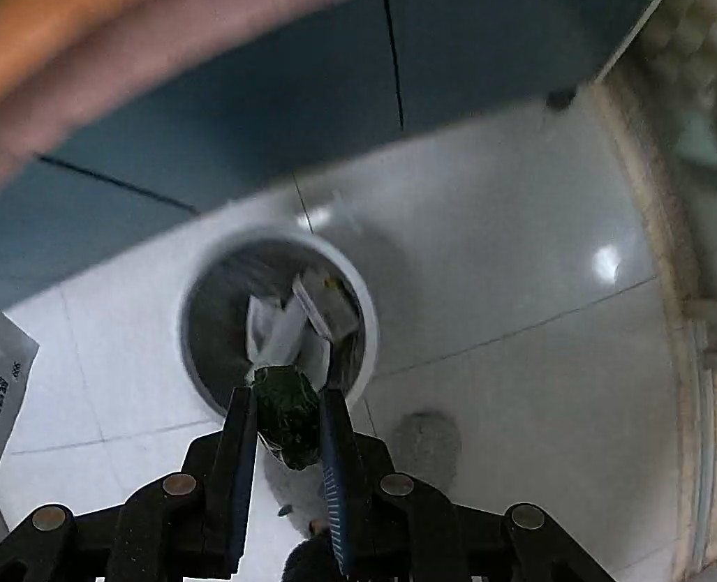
Q1. What distance is there between the crumpled dark green wrapper @ <287, 412> and pixel <388, 93>? A rough figure will do. Answer in a sentence.
A1. The Euclidean distance from the crumpled dark green wrapper @ <287, 412> to pixel <388, 93> measures 0.43m.

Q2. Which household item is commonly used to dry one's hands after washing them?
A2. A towel

Q3. How far is pixel <388, 93> from me, looking through this camera? A rough figure will do. Answer in a sentence.
A3. Measured from the camera, pixel <388, 93> is 0.46m away.

Q4. How far does pixel <435, 506> sit from pixel <551, 301>? A rough figure will do. Tell me briefly.
A4. Straight-line distance, pixel <551, 301> to pixel <435, 506>: 0.69m.

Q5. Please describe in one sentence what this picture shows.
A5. A black two-jawed gripper holds a crumpled dark item above a round bin containing discarded items, which stands on a pale tiled floor beside dark cabinets.

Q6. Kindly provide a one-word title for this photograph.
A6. Disposal

Q7. What distance separates the crumpled dark green wrapper @ <287, 412> from the camera? A rough figure will do. Answer in a sentence.
A7. The crumpled dark green wrapper @ <287, 412> appears at a camera distance of 0.12m.

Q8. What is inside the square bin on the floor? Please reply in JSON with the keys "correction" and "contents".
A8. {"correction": "The bin is round, not square.", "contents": "pale discarded items"}

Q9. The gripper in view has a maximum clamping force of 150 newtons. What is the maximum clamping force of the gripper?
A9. The gripper's maximum clamping force is 150 newtons.

